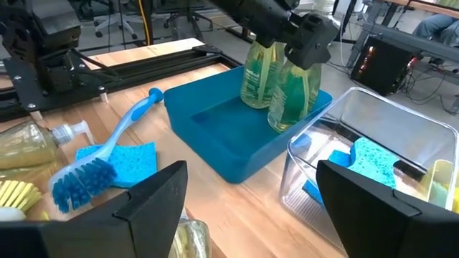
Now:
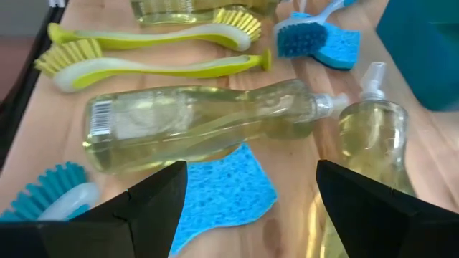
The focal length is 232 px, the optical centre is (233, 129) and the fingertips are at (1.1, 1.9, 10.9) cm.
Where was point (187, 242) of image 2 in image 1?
out of view
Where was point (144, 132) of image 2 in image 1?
out of view
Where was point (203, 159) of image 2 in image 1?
out of view
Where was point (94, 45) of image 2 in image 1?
out of view
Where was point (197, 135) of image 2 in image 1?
out of view
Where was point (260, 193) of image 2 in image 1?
out of view
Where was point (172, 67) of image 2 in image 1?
out of view
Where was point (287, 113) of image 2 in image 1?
out of view
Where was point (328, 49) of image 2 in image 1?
[125, 174]
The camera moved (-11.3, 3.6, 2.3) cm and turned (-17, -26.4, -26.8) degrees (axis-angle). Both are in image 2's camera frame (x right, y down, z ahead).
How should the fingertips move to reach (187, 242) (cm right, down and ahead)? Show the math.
Match in image 1: out of view, so can't triangulate
Depth by eye ≈ 19.7 cm
Right of the camera = (x - centre x) × depth / focal length = (187 - 233) × 19.7 / 232 = -3.9 cm
Down from the camera = (y - centre y) × depth / focal length = (242 - 129) × 19.7 / 232 = 9.6 cm
From the fingertips = (right, down, depth) - fingertips = (-3.9, 9.6, 19.7) - (1.1, 1.9, 10.9) = (-5.0, 7.7, 8.8) cm
Between the fingers? no
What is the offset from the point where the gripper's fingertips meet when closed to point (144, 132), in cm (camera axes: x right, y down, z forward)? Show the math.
Match in image 1: out of view, so can't triangulate
Depth by eye ≈ 17.9 cm
Right of the camera = (x - centre x) × depth / focal length = (144 - 233) × 17.9 / 232 = -6.9 cm
Down from the camera = (y - centre y) × depth / focal length = (132 - 129) × 17.9 / 232 = 0.2 cm
From the fingertips = (right, down, depth) - fingertips = (-6.9, 0.2, 17.9) - (1.1, 1.9, 10.9) = (-8.0, -1.7, 7.0) cm
Between the fingers? no
